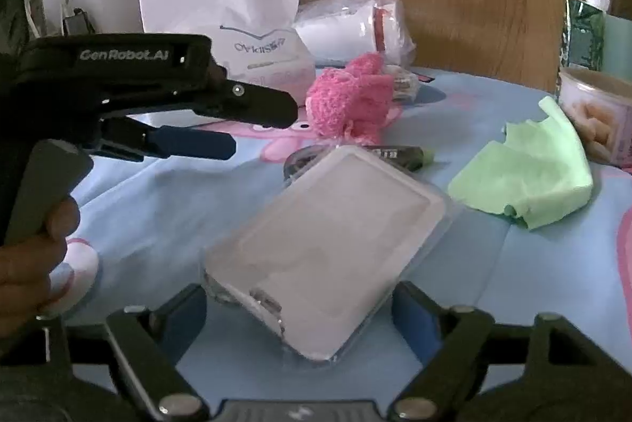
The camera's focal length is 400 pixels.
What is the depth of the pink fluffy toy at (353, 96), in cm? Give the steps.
Physical span ≈ 5.9 cm
Opposite edges: (307, 94), (393, 99)
Apparent span = √((393 − 307)² + (99 − 94)²) = 86 px
Depth = focal length × physical span ÷ apparent span = 400 × 5.9 ÷ 86 = 27.4 cm
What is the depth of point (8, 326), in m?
0.145
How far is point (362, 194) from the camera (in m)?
0.192
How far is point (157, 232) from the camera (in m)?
0.219
